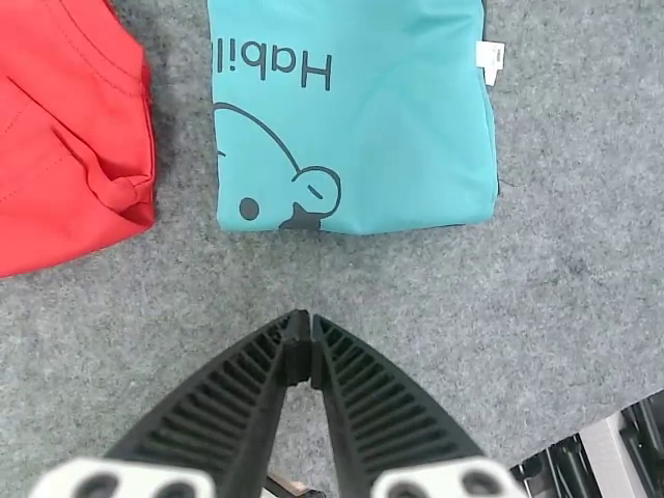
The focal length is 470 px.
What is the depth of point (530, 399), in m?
0.302
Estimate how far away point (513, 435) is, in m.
0.298
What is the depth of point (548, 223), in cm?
30.9
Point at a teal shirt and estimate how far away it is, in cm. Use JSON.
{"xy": [353, 114], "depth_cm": 25.0}
